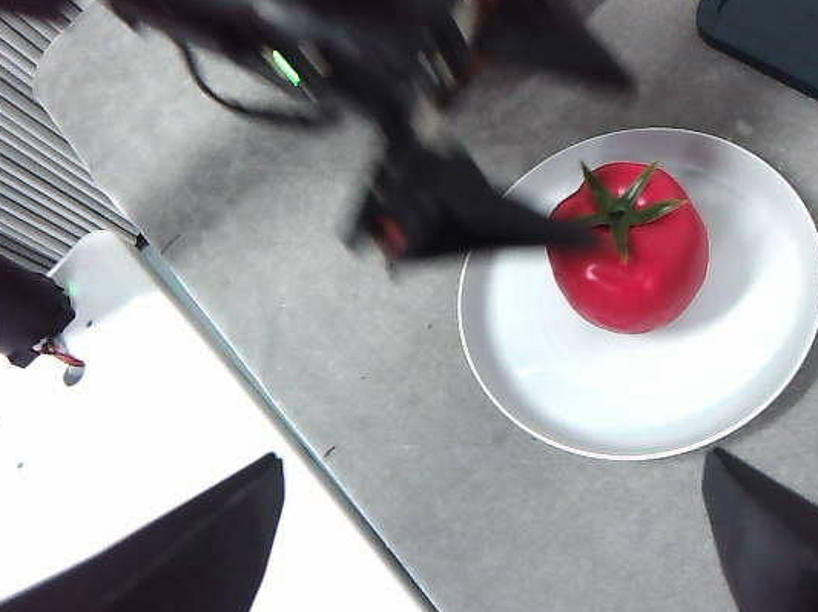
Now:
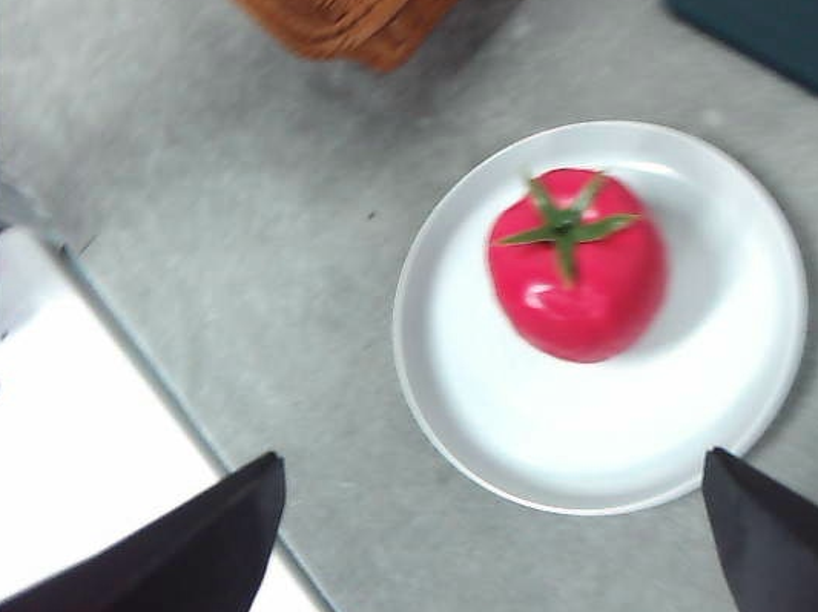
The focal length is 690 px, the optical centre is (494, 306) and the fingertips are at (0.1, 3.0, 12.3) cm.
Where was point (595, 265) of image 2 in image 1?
[646, 244]
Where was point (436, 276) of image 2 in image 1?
[496, 262]
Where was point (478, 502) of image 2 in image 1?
[530, 458]
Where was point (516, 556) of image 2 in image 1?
[566, 504]
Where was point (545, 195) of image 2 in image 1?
[602, 185]
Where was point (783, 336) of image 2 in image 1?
[808, 311]
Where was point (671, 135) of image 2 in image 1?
[708, 141]
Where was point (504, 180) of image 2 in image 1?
[557, 180]
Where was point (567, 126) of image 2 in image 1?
[613, 133]
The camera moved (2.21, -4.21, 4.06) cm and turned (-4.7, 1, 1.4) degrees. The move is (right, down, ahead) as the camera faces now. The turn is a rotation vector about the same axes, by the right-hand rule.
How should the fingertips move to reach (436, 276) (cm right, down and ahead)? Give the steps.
Same point in image 1: (496, 262)
Lens distortion: small
Corrected for the turn = (496, 262) rotated by (4.7, -1, -1.4) degrees = (482, 205)
Disparity in y = 205 - 276 = -71 px
Pixels from centre = 205 - 306 = -101 px
Depth = (focal length · move down - pixels from centre · move ahead) / disparity = (690 · (-4.21) - (-101) · 4.06) / (-71) = (-2904.9 - (-410.06)) / (-71) = -2494.84 / (-71) = 35.1 cm
Right of the camera = (x - centre x) · depth / focal length = (436 - 494) · 35.1 / 690 = -3.0 cm
Down from the camera = (y - centre y) · depth / focal length = (276 - 306) · 35.1 / 690 = -1.5 cm
From the fingertips = (right, down, depth) - fingertips = (-3.0, -1.5, 35.1) - (0.1, 3.0, 12.3) = (-3.1, -4.5, 22.8) cm
Would closing now pinch that exact spot? no
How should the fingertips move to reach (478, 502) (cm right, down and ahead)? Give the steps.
Same point in image 1: (530, 458)
Lens distortion: small
Corrected for the turn = (530, 458) rotated by (4.7, -1, -1.4) degrees = (520, 399)
Disparity in y = 399 - 502 = -103 px
Pixels from centre = 399 - 306 = 93 px
Depth = (focal length · move down - pixels from centre · move ahead) / disparity = (690 · (-4.21) - 93 · 4.06) / (-103) = (-2904.9 - 377.58) / (-103) = -3282.48 / (-103) = 31.9 cm
Right of the camera = (x - centre x) · depth / focal length = (478 - 494) · 31.9 / 690 = -0.7 cm
Down from the camera = (y - centre y) · depth / focal length = (502 - 306) · 31.9 / 690 = 9.1 cm
From the fingertips = (right, down, depth) - fingertips = (-0.7, 9.1, 31.9) - (0.1, 3.0, 12.3) = (-0.8, 6.1, 19.6) cm
Would closing now pinch that exact spot? no
